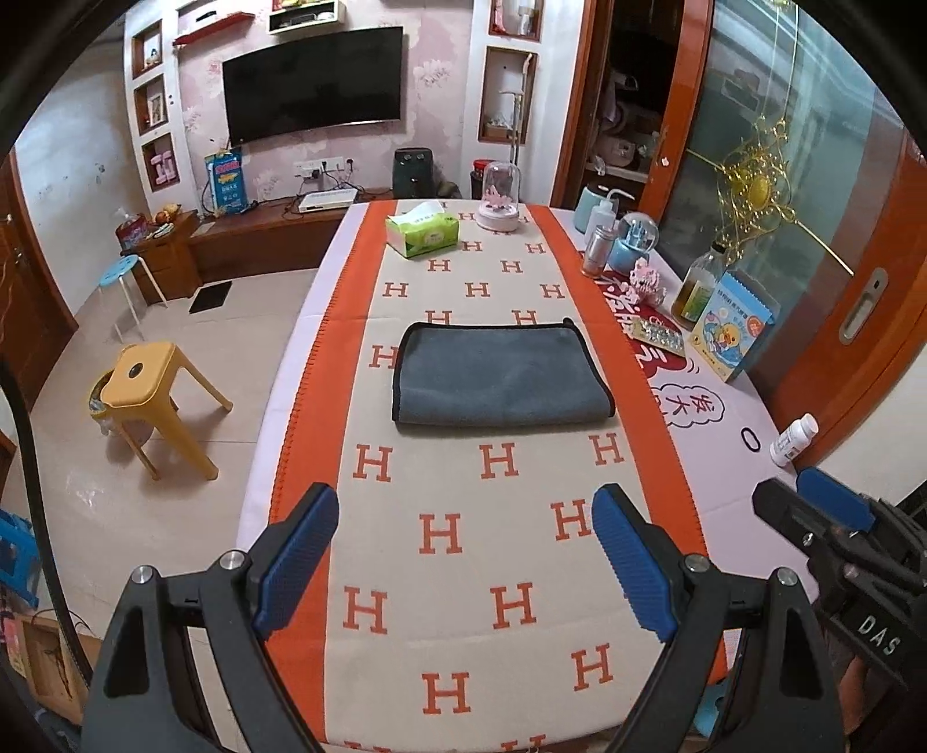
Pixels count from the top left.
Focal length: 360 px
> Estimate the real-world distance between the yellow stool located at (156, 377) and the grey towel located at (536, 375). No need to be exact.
About 1138 millimetres
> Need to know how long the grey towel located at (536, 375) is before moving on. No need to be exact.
About 294 millimetres
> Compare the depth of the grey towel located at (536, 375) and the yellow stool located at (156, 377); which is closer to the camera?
The grey towel
